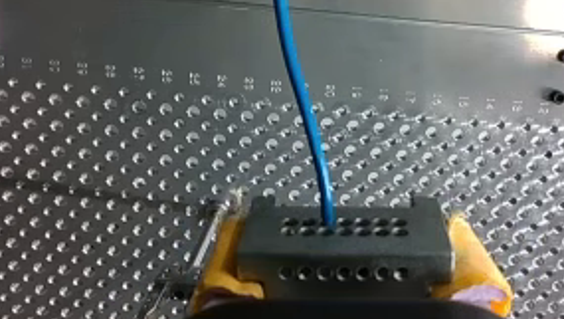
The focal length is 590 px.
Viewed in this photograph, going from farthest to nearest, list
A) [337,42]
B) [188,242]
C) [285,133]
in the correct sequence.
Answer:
[188,242] > [285,133] > [337,42]

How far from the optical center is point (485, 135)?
0.44m

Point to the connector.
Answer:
[343, 248]

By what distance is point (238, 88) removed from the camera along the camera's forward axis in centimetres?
44.3

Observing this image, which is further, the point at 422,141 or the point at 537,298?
the point at 537,298

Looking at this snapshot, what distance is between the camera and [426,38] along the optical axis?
0.42m

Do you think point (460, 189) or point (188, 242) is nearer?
point (460, 189)

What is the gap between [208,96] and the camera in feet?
1.47

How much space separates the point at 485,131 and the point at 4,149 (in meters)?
0.36

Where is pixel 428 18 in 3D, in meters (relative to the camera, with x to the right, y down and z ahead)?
(0.104, -0.100, 0.416)

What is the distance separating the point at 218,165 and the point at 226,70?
75mm

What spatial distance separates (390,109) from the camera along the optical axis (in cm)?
43.8

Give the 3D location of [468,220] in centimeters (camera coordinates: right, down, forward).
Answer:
(14.7, 4.9, 46.1)

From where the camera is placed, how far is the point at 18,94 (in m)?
0.46

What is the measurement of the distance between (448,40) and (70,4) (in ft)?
0.88

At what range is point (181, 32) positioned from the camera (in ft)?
1.42

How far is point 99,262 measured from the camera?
0.50 metres

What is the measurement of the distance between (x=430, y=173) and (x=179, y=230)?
20.3cm
